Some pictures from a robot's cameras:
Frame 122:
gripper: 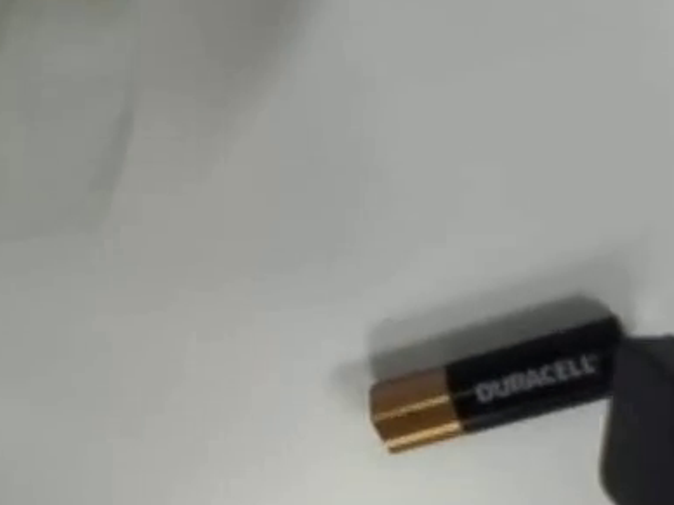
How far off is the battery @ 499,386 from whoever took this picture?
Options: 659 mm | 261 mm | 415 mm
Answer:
261 mm
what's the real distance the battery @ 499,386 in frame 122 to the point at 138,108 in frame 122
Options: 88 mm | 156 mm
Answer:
88 mm
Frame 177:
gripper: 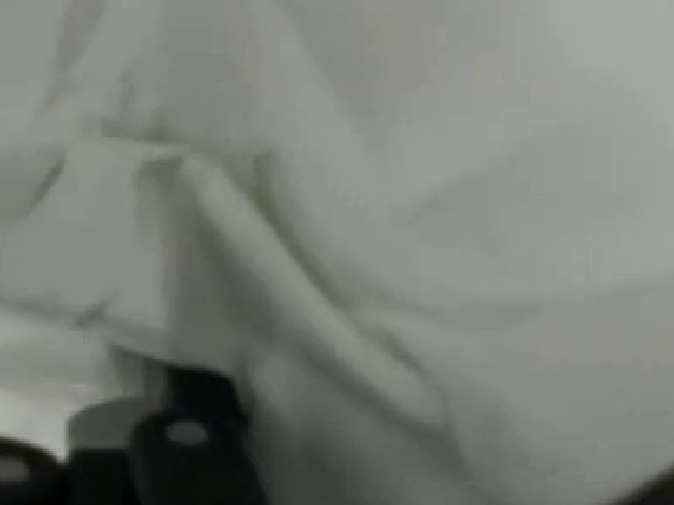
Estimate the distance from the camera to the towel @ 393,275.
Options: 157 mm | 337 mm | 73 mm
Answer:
157 mm
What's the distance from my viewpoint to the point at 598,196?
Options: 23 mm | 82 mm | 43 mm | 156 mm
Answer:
156 mm
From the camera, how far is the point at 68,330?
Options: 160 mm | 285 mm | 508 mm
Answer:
160 mm
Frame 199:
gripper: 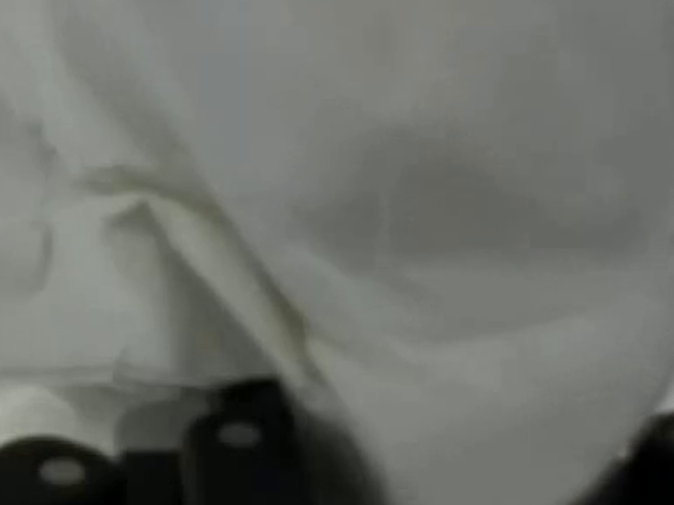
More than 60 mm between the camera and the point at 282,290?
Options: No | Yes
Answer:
Yes
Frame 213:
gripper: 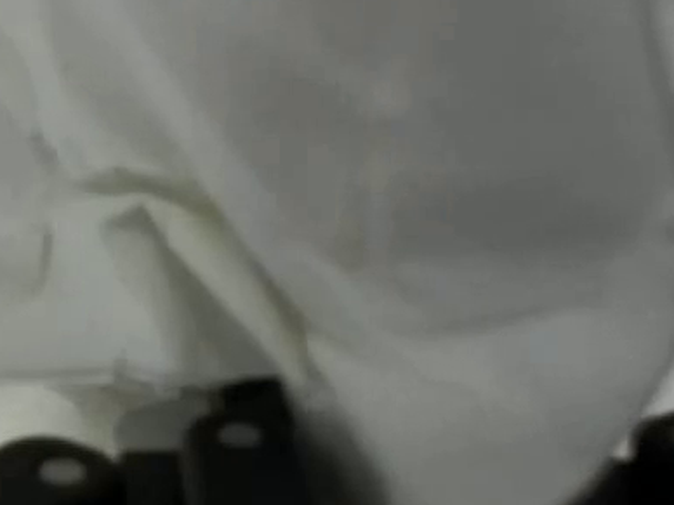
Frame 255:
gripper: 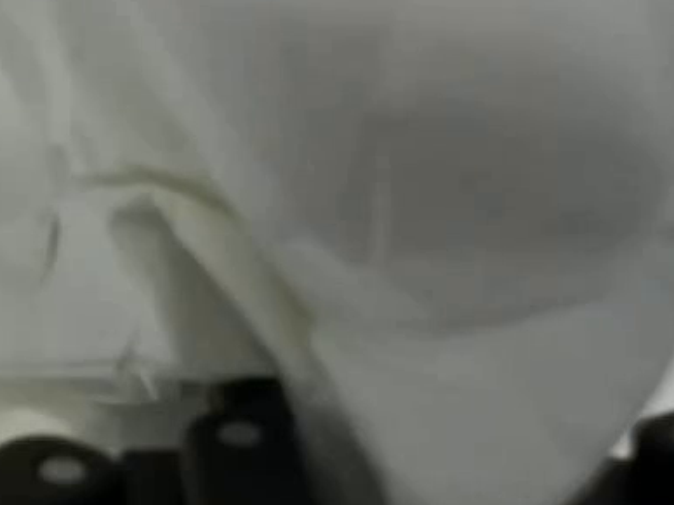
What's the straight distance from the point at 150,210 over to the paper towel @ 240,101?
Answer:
18 mm
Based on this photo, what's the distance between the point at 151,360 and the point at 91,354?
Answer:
9 mm
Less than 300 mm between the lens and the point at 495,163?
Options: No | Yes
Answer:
Yes
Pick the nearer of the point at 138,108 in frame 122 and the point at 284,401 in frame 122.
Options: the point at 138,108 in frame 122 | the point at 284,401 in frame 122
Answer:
the point at 138,108 in frame 122
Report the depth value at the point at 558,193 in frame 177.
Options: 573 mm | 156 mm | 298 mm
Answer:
156 mm
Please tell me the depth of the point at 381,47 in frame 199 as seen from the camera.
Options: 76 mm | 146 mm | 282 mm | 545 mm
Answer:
146 mm
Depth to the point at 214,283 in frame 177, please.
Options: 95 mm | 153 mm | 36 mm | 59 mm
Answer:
153 mm
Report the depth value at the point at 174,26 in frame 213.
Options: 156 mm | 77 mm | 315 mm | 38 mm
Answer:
156 mm
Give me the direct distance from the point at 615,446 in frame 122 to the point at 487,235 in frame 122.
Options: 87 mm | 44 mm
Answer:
87 mm
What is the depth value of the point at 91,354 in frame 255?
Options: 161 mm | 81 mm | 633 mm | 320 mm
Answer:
161 mm
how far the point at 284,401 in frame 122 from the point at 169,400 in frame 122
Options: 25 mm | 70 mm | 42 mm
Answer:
25 mm
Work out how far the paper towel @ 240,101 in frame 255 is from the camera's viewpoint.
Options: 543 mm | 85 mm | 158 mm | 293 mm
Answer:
158 mm
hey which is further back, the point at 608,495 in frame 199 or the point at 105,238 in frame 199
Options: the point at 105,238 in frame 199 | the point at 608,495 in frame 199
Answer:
the point at 105,238 in frame 199
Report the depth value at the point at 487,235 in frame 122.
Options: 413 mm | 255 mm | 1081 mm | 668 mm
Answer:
255 mm
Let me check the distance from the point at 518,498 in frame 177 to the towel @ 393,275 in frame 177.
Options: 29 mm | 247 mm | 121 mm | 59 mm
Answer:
29 mm
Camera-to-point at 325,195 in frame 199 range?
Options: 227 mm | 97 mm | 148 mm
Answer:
148 mm
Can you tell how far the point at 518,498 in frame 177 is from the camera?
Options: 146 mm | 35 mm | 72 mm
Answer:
146 mm
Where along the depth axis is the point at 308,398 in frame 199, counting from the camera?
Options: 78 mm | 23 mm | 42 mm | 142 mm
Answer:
142 mm
